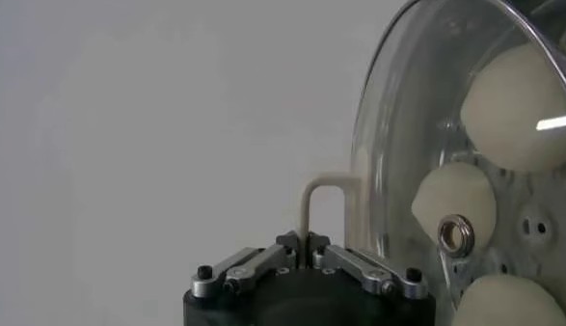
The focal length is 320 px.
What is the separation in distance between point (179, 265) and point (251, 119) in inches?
10.81

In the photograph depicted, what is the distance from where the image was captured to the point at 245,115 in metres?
0.529

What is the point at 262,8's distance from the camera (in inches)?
20.85

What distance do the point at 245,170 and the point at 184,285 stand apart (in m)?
0.220

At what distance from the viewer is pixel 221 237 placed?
0.532 meters

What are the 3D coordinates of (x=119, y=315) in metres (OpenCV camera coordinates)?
(-0.282, 0.262, 0.539)

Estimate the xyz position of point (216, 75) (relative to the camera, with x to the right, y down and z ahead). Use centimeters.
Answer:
(-11.1, -14.5, 52.9)

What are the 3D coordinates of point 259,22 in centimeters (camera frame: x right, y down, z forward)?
(-3.9, -23.4, 52.9)

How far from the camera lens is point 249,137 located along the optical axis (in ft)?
1.735

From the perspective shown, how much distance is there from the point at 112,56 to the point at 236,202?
0.322 metres

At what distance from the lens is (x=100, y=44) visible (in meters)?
0.529

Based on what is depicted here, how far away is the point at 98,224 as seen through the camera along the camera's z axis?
542 millimetres

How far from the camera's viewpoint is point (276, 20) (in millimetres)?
531

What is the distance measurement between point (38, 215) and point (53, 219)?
2.8 centimetres

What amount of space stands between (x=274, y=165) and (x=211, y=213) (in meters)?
0.133

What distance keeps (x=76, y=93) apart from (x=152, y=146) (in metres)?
0.157

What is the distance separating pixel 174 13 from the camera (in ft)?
1.730

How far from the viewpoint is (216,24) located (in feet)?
1.729
